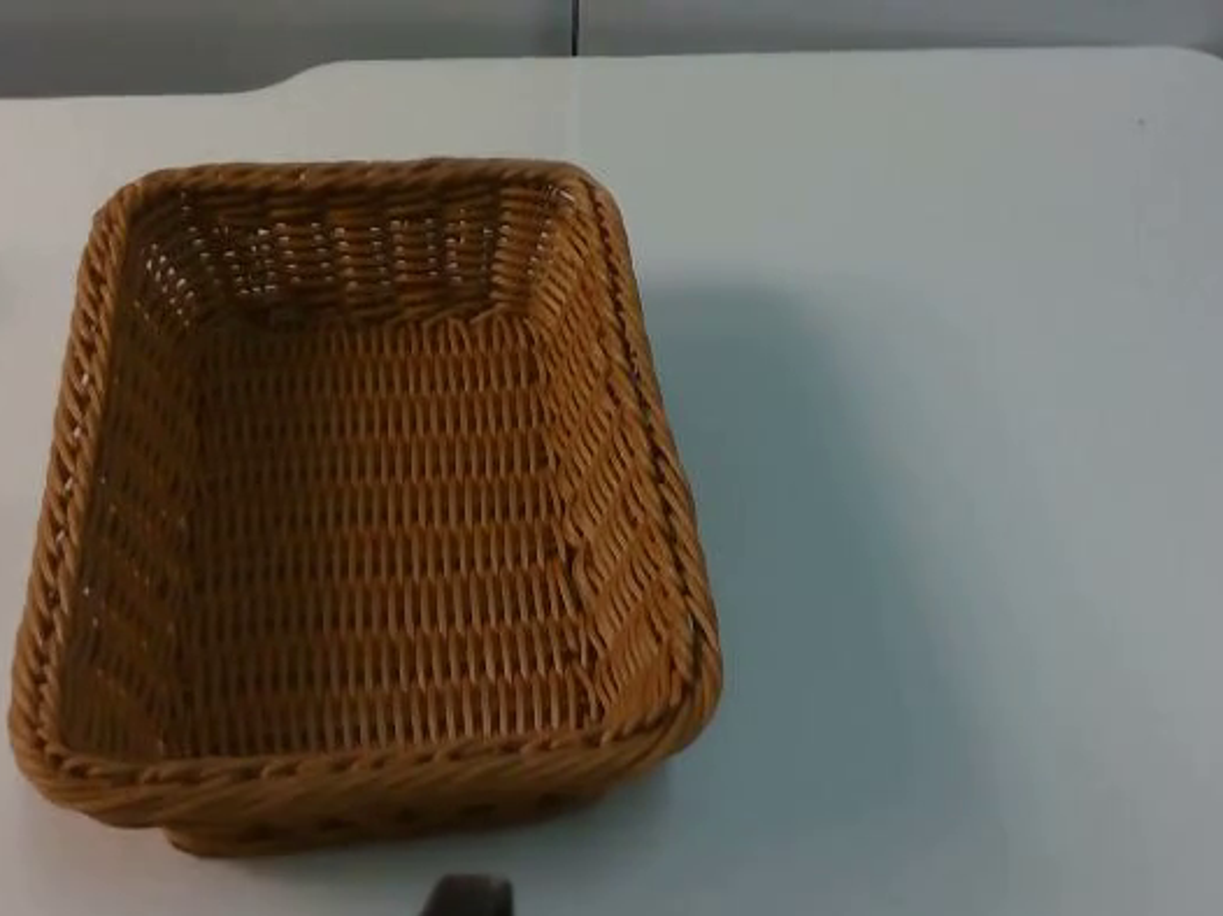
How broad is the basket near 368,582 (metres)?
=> 0.197 m
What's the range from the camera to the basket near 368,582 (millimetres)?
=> 496 mm
